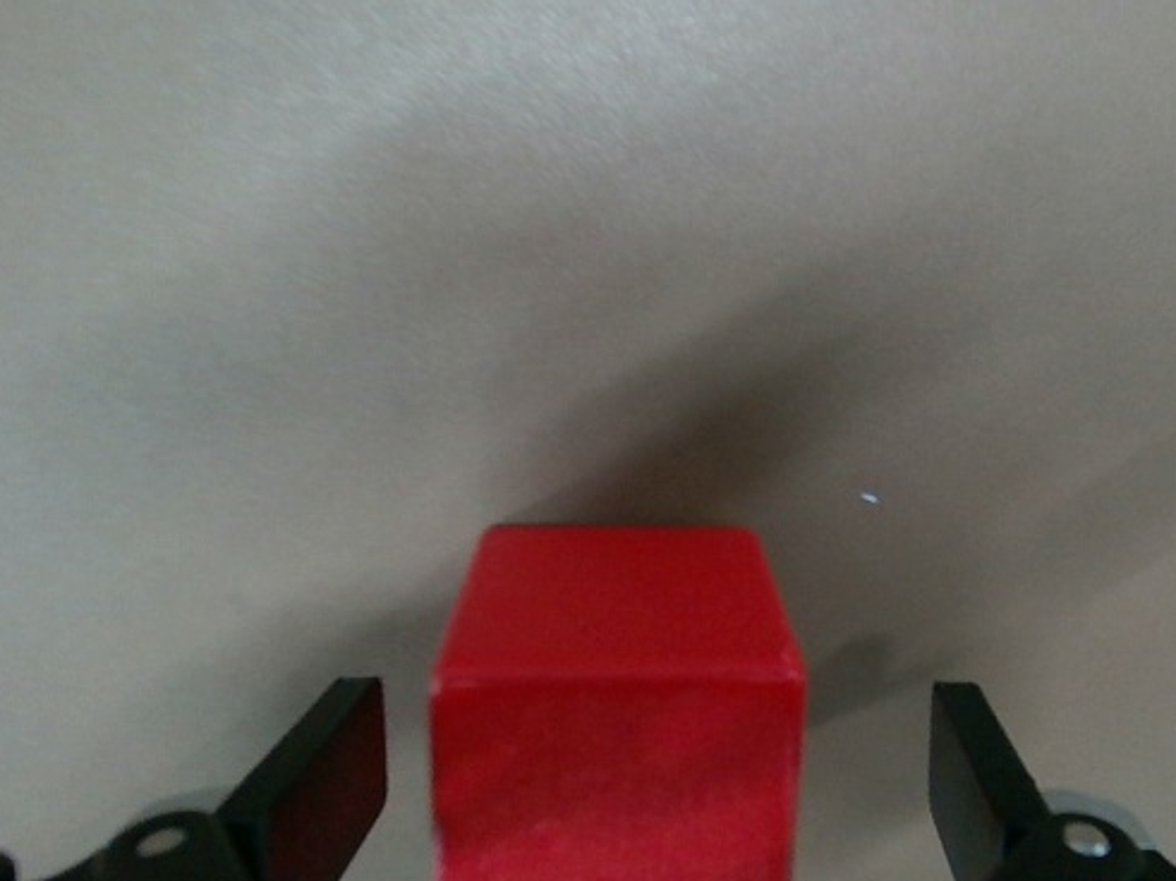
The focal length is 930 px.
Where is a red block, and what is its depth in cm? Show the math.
Position in the image: (619, 690)
Edge pixels: (432, 721), (801, 721)
Span in pixels = 801 - 432 = 369 px
Actual span ≈ 5.0 cm
Depth = focal length × actual span / span in pixels = 930 × 5.0 / 369 = 12.6 cm
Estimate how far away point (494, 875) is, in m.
0.127
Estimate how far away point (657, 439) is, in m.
0.174
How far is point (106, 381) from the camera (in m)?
0.161
